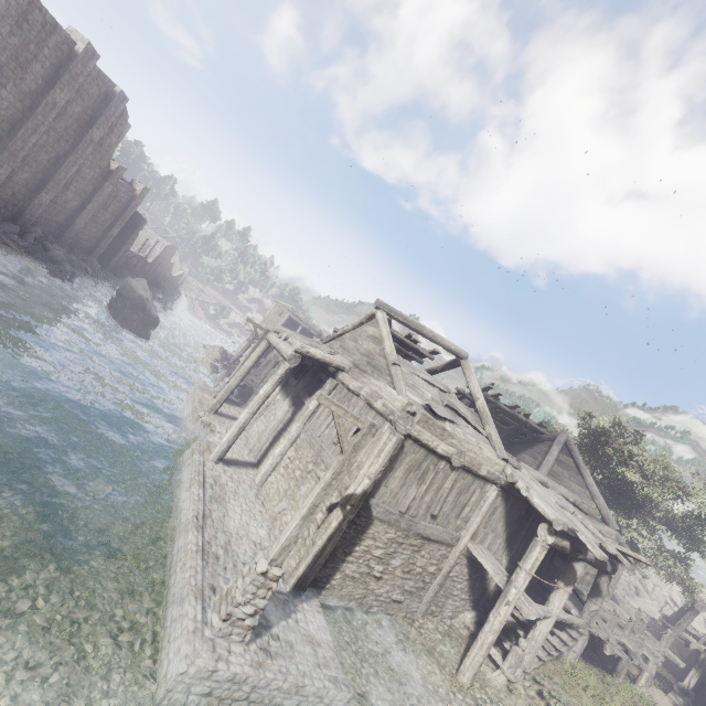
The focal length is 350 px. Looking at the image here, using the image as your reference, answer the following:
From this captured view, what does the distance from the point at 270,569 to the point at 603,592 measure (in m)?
12.2

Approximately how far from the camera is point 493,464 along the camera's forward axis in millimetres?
11969

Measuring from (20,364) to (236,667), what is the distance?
43.8 ft

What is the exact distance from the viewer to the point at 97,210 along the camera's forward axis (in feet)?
105

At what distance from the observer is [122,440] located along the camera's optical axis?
12.9 meters

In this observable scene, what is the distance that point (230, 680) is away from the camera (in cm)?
637

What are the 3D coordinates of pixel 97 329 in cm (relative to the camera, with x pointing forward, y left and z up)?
(2277, 1647, 153)

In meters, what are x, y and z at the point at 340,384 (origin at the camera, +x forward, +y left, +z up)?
(13.97, 0.50, -1.24)

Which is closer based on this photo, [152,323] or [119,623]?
[119,623]

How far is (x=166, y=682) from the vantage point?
19.8 feet

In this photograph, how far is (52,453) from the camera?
32.8ft

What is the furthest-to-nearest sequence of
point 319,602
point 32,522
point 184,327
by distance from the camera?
point 184,327 → point 319,602 → point 32,522

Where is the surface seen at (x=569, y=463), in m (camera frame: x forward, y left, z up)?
(19.28, -11.84, -6.06)

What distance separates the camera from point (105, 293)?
107 ft

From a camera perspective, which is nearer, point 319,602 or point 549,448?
point 319,602

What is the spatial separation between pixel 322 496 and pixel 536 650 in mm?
9721

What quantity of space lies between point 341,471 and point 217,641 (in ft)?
12.9

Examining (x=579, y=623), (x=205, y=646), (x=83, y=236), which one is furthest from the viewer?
(x=83, y=236)

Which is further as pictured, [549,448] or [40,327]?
[549,448]

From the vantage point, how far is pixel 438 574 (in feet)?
39.2

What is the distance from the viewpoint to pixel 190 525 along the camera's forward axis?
30.0 ft

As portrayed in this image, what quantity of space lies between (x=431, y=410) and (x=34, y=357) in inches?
620

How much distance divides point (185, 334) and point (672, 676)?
51624mm
